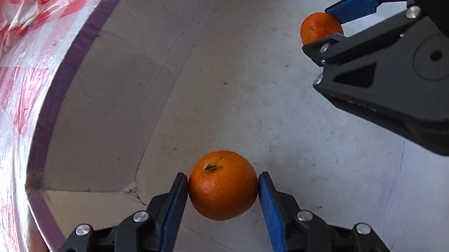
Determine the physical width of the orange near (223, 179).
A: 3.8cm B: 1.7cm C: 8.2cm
A
